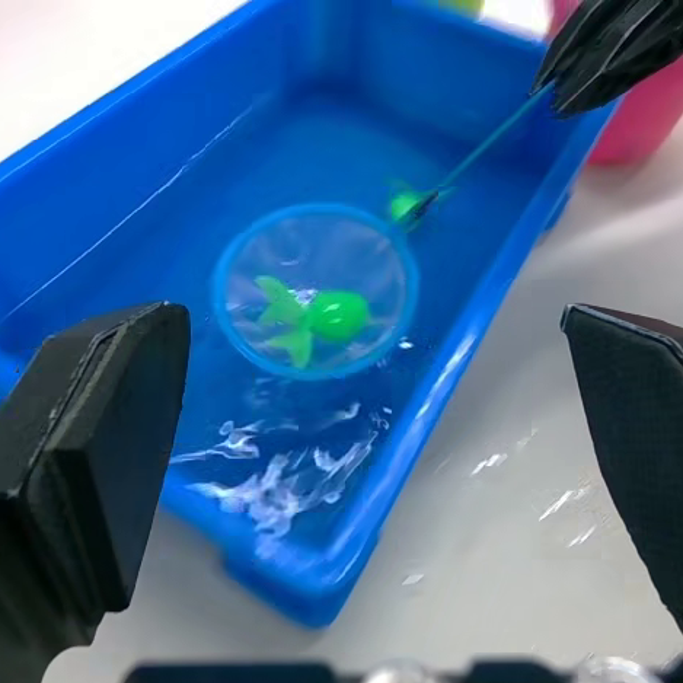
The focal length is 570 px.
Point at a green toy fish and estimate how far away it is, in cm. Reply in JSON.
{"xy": [334, 316], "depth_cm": 23.3}
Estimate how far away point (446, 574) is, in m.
0.228
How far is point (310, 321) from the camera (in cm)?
23.5
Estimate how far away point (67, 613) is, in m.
0.063
